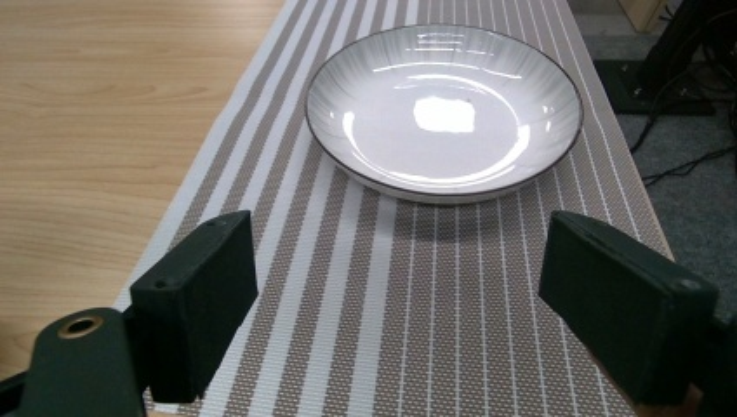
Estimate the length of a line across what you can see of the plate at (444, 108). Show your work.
True size ~ 17.5 cm
Edge pixels: (308, 113), (581, 113)
Size in pixels = 581 - 308 = 273 px
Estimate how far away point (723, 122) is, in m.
1.184
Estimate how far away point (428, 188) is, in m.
0.238
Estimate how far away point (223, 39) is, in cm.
38.5
